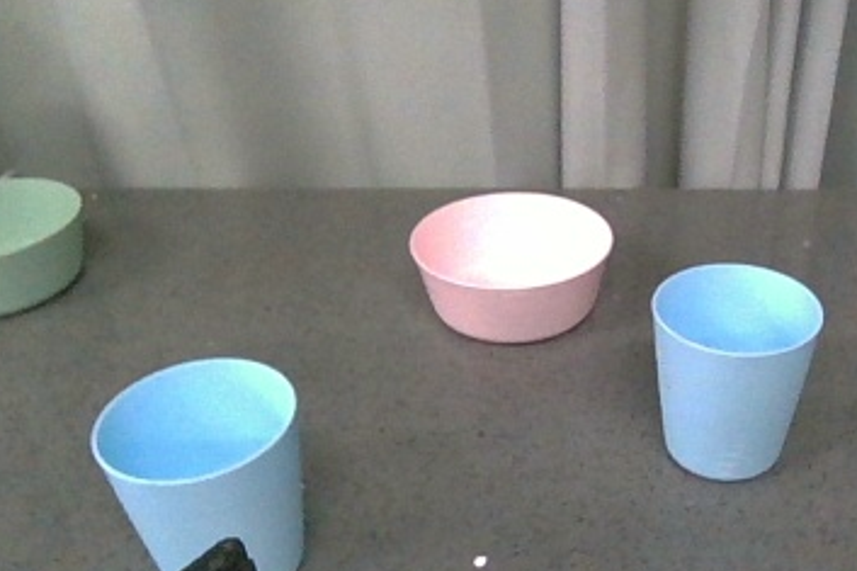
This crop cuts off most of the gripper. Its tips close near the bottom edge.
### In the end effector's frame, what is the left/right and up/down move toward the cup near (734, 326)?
7.1 cm right and 16.3 cm down

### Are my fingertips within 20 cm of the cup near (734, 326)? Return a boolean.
False

